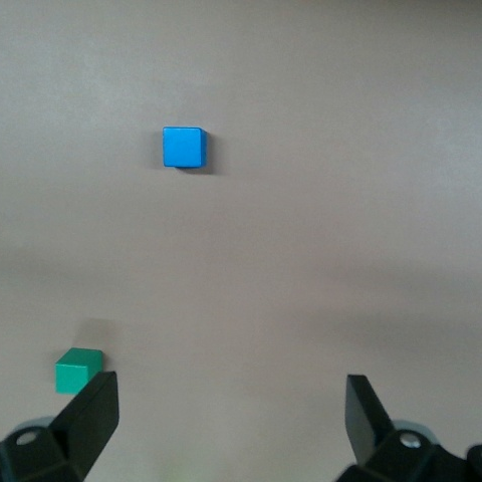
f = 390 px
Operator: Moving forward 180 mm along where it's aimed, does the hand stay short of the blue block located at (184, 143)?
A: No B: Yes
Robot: B
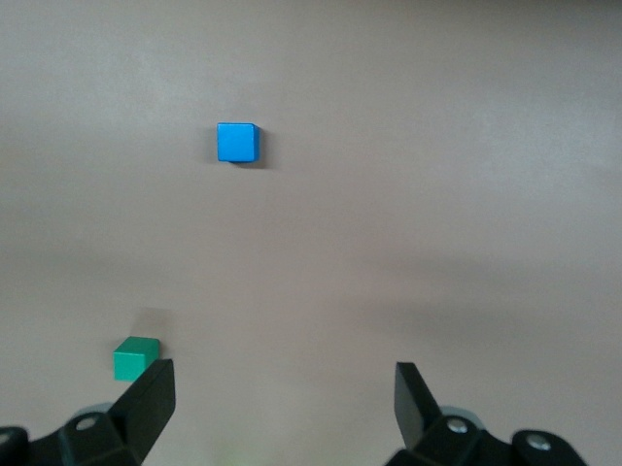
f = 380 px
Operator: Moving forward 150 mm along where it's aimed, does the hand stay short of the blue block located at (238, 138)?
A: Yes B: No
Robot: A
